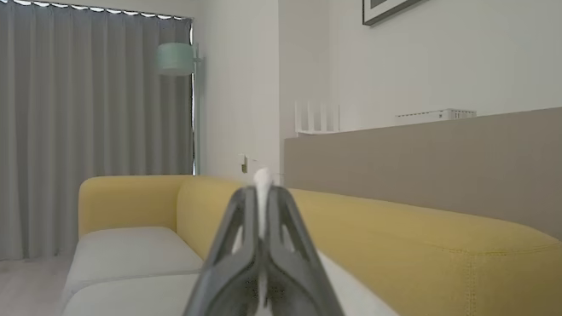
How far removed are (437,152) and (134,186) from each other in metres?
2.154

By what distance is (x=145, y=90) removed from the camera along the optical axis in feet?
11.999

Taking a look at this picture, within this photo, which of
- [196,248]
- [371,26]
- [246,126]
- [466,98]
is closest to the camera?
[466,98]

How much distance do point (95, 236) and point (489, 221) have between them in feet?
6.897

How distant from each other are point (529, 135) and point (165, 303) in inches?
39.69

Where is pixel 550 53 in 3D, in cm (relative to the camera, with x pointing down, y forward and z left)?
(-26.8, 108.6, -68.6)

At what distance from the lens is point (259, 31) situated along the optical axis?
2.245m

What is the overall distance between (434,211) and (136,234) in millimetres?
1916

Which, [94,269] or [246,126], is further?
[246,126]

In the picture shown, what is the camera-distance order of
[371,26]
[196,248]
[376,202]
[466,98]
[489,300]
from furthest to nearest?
1. [196,248]
2. [371,26]
3. [466,98]
4. [376,202]
5. [489,300]

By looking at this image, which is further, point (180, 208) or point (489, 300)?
point (180, 208)

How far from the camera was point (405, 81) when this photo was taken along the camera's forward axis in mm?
1591

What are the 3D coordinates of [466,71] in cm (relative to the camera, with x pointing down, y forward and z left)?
(-27.3, 133.6, -57.9)

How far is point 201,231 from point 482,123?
1.415 m

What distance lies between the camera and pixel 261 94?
2.221 metres

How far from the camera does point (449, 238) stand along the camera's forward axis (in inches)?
27.89

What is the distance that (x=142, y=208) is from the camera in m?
2.721

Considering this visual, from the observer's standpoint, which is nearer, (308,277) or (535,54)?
(308,277)

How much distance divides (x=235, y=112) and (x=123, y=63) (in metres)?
1.552

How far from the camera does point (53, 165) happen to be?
333.3 cm

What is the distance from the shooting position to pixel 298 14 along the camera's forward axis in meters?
2.038

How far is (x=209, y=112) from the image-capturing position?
10.729 ft

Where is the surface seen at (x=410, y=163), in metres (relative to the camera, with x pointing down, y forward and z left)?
(0.017, 1.179, -0.359)
